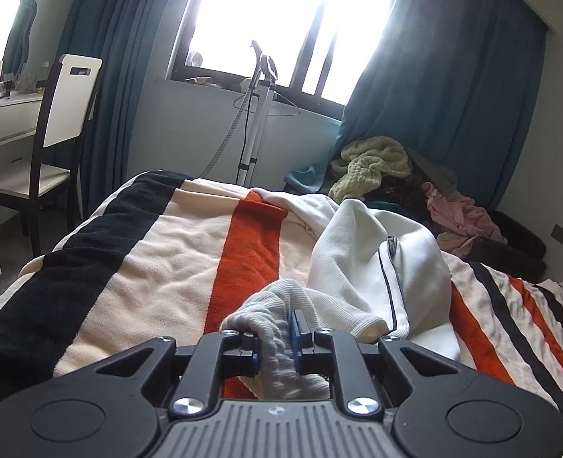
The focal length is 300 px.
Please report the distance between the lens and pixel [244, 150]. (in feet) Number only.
5.2
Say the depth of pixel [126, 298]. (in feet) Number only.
0.9
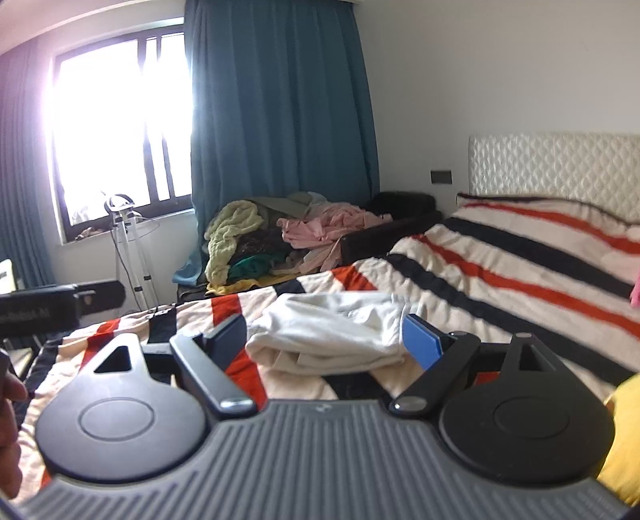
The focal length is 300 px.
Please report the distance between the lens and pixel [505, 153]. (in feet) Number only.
4.0
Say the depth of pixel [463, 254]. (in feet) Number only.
3.4
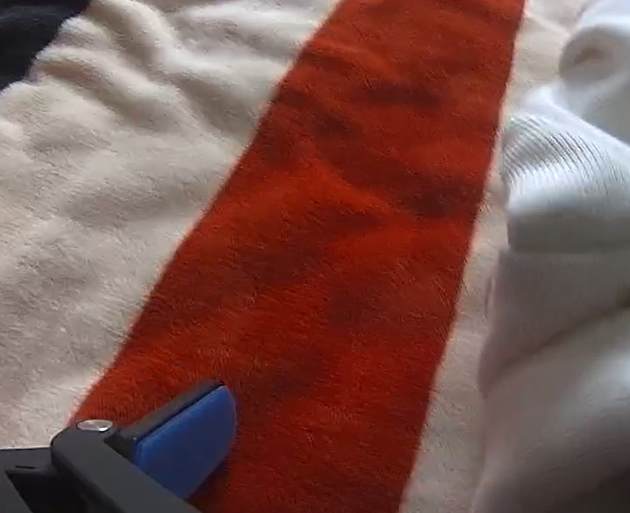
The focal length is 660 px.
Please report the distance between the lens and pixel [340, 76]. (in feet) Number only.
0.9
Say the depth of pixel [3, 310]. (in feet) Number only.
0.7
